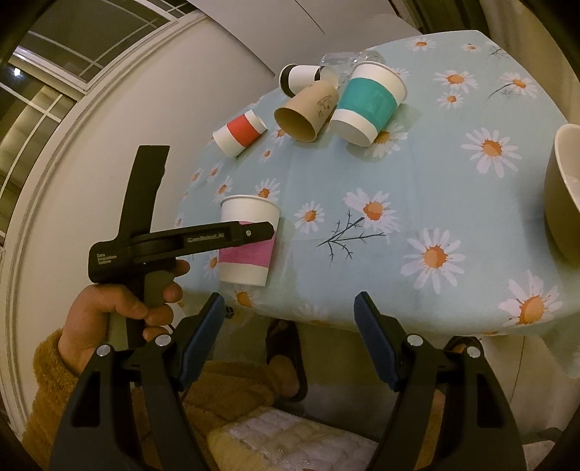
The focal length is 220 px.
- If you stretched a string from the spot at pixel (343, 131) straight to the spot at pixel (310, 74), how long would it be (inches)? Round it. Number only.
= 7
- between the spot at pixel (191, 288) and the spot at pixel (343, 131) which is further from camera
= spot at pixel (191, 288)
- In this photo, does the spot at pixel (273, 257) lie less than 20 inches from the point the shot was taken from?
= Yes
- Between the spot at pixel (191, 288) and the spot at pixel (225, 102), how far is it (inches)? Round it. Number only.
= 43
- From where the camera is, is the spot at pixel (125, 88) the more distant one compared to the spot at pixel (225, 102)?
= No
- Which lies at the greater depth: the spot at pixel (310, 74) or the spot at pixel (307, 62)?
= spot at pixel (307, 62)
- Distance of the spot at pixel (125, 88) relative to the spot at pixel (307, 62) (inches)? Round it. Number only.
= 46
